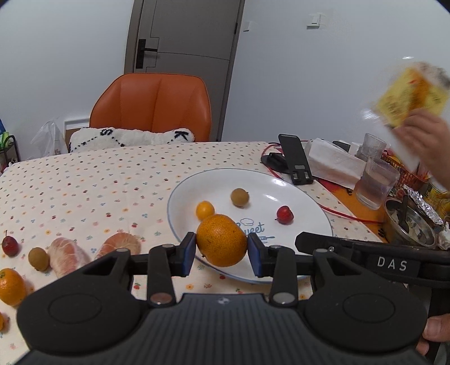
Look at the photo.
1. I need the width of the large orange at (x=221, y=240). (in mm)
41 millimeters
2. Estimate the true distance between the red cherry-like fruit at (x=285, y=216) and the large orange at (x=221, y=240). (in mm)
159 millimeters
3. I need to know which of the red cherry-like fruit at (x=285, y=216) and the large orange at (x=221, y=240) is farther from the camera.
the red cherry-like fruit
